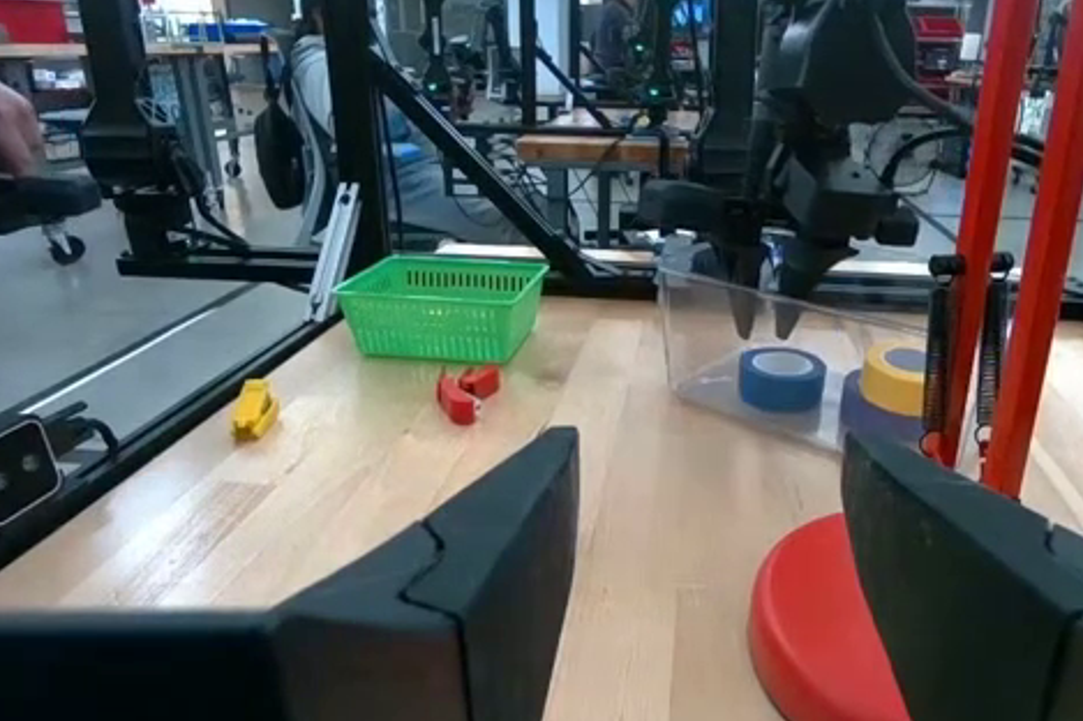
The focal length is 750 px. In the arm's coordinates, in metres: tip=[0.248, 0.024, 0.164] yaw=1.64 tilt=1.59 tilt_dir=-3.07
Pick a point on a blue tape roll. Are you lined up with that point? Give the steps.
Blue tape roll: at (783, 375)
Spot straight below the gripper: below the picture
Gap right in the picture ~ 0.079 m
Gap up in the picture ~ 0.353 m
Picture right, in the arm's axes = (cos(yaw), sin(yaw)) = (cos(1.64), sin(1.64)) = (-0.069, 0.998)
Picture up, in the arm's axes = (-sin(yaw), cos(yaw)) = (-0.998, -0.069)
Move = gap right * picture right + gap up * picture up = 0.079 * (-0.069, 0.998) + 0.353 * (-0.998, -0.069) = (-0.358, 0.054) m
New position = tip + move = (0.248, 0.024) + (-0.358, 0.054) = (-0.110, 0.078) m
Length of the move = sqrt((-0.358)**2 + 0.054**2) = 0.362 m
Lined up (within 0.02 m)? 0.362 >= 0.02, so no
